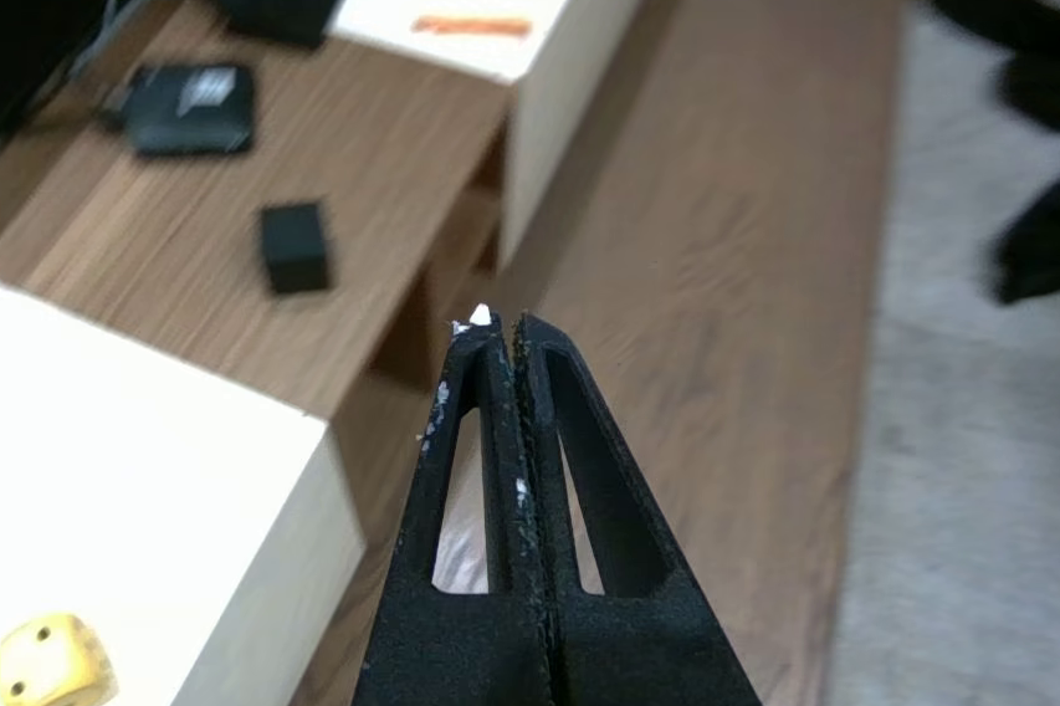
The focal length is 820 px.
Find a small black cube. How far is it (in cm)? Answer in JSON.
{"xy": [293, 249], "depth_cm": 54.3}
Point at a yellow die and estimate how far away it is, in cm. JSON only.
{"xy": [54, 673], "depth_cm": 43.9}
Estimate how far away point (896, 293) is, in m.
1.060
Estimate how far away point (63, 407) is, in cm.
56.0
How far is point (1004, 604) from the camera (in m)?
0.868
